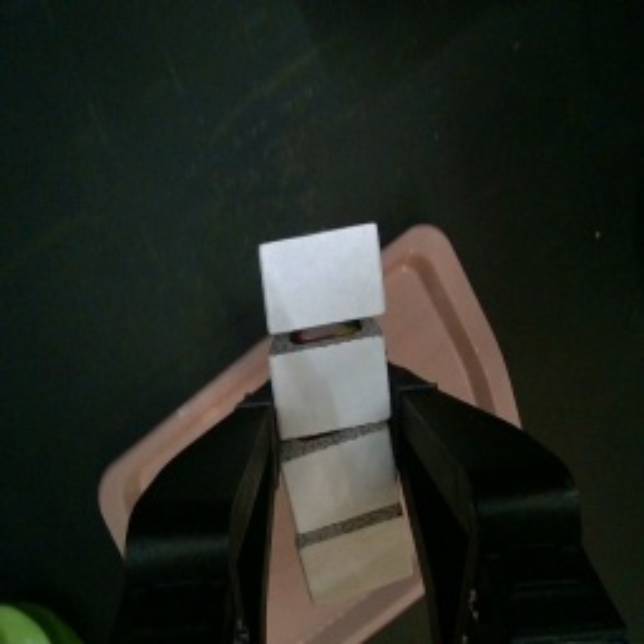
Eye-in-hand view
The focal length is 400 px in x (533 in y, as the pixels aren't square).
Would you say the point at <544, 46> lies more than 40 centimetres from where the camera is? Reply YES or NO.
NO.
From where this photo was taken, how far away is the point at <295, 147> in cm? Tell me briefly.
That's 22.5 centimetres.
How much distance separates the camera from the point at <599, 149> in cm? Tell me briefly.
Somewhere near 23.6 centimetres.
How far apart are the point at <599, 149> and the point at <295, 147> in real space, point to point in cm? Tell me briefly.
roughly 18.4 centimetres
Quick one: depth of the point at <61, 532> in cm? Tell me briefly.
Roughly 24.2 centimetres.
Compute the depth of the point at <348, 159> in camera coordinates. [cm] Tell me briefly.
It's roughly 22.7 centimetres from the lens.
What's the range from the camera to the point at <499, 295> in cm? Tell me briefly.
The camera is 24.3 centimetres from the point at <499, 295>.
